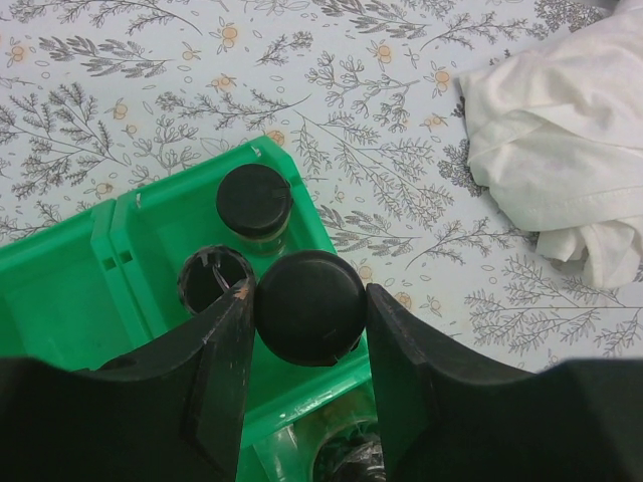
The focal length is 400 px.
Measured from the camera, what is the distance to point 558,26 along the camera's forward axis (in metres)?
0.38

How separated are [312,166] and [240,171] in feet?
0.41

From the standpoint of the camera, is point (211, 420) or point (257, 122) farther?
point (257, 122)

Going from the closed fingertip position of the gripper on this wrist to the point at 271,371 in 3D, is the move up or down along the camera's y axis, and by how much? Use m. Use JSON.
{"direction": "down", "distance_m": 0.078}

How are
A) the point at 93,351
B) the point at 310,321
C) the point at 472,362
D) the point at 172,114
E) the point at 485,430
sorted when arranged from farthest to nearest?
1. the point at 172,114
2. the point at 93,351
3. the point at 310,321
4. the point at 472,362
5. the point at 485,430

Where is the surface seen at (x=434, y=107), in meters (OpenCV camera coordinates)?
(0.108, -0.122, 0.350)

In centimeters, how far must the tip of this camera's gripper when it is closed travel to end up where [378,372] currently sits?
4.3

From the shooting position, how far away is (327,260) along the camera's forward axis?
0.14 m

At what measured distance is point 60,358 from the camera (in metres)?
0.29

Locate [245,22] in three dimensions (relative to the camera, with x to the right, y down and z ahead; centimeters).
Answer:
(-6.1, -19.8, 34.8)

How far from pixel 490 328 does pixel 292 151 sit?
221 millimetres

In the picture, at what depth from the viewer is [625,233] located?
28.8cm

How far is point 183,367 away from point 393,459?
0.06 m

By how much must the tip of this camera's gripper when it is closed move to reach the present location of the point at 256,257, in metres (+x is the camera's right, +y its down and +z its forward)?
(-0.043, -0.008, 0.162)

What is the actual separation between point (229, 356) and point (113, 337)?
0.23 metres

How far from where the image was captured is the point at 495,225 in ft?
1.11

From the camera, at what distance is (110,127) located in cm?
32.4

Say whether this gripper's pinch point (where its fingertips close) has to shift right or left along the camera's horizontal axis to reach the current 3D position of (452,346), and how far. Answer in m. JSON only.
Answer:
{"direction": "right", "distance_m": 0.032}

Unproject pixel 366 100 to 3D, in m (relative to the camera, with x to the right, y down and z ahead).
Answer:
(0.046, -0.127, 0.346)

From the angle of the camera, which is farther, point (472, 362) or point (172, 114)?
point (172, 114)

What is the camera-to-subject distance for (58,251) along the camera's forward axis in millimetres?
269

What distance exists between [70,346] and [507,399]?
32.6 cm

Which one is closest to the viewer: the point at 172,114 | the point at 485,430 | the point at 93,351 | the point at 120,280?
the point at 485,430

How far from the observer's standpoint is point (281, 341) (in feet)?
0.45

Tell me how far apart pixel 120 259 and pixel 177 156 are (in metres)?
0.12

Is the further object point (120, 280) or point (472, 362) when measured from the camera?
point (120, 280)

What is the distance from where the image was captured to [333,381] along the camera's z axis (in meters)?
0.23
